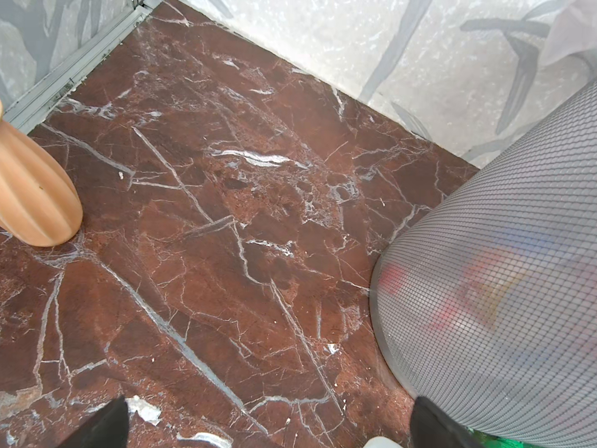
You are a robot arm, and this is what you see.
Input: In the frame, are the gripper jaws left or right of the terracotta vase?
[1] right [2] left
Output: 1
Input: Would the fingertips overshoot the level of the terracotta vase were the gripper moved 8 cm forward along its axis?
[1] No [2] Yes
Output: 1
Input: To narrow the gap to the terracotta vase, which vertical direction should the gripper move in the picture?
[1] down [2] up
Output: 2
